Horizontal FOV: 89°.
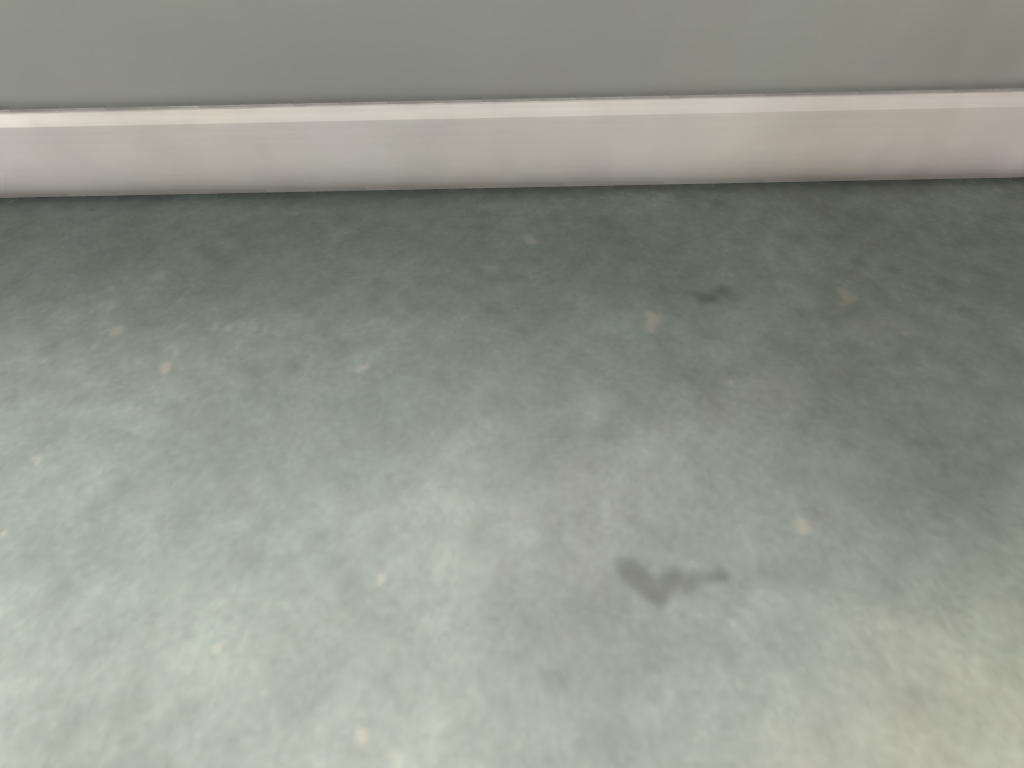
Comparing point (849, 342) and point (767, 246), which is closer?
point (849, 342)

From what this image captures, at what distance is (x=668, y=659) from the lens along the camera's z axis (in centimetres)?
32.1

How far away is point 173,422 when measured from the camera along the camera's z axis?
43.9cm

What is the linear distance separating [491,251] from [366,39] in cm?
24.8

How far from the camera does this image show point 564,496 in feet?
1.28

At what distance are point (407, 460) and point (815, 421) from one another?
33.2 cm

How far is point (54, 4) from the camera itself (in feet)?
1.69

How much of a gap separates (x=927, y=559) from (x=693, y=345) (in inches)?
9.11

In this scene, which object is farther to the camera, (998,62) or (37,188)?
(37,188)

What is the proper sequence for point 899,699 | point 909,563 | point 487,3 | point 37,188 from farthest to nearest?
1. point 37,188
2. point 487,3
3. point 909,563
4. point 899,699

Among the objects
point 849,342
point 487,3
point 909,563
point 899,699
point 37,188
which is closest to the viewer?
point 899,699

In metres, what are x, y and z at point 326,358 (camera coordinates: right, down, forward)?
(-0.170, -0.023, 0.482)

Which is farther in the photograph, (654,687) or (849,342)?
(849,342)

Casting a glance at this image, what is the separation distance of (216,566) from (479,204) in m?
0.47

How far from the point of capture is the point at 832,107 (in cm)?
58.7

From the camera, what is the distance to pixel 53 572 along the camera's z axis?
0.36 meters

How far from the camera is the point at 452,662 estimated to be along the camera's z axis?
32.2 cm

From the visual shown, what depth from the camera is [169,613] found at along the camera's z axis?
343 millimetres

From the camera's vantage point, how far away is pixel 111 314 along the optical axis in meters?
0.52

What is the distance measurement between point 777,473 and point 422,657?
0.941 feet

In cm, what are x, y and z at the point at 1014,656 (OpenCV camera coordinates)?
(30.6, 16.6, 31.9)

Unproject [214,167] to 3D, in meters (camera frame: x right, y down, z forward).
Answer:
(-0.359, -0.261, 0.634)

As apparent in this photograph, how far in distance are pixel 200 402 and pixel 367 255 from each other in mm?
228
